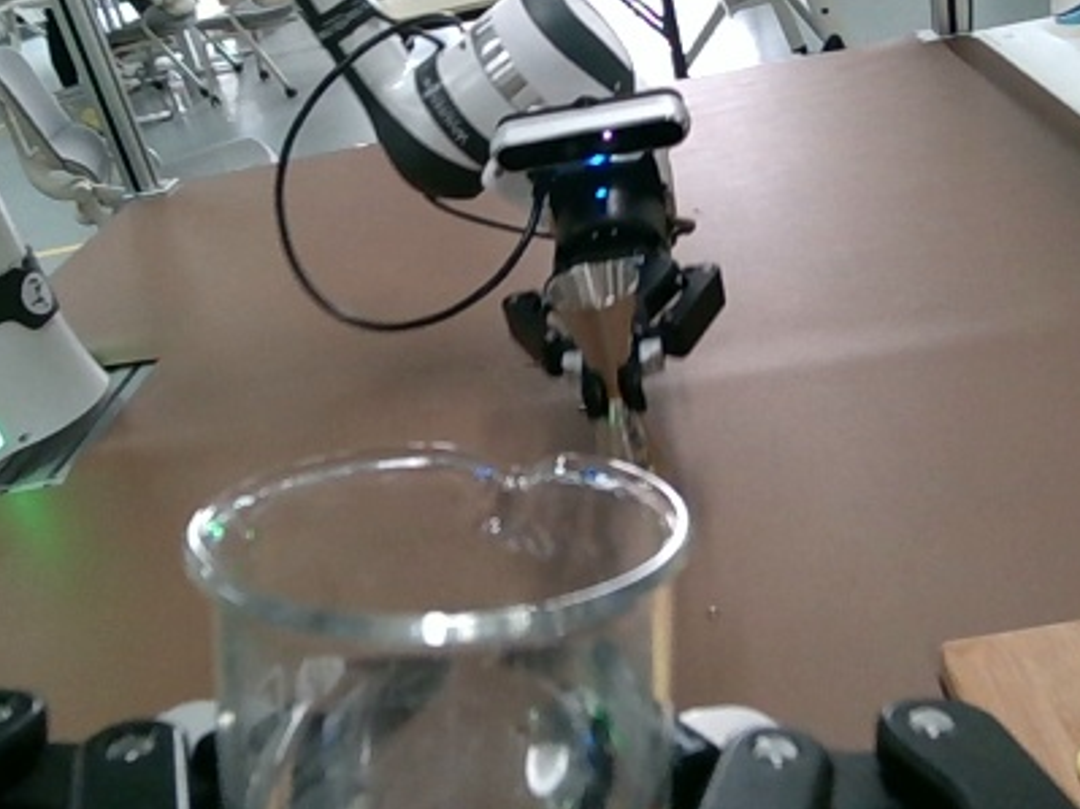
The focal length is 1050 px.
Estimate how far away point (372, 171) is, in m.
1.387
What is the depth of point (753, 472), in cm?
65.8
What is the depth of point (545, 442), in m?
0.737
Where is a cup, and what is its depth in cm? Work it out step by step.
Position in the image: (439, 620)
Edges: (217, 681), (664, 681)
Size in pixels = 664 - 217 = 447 px
Real size ≈ 5.1 cm
Depth = focal length × real size / size in pixels = 1050 × 5.1 / 447 = 12.0 cm
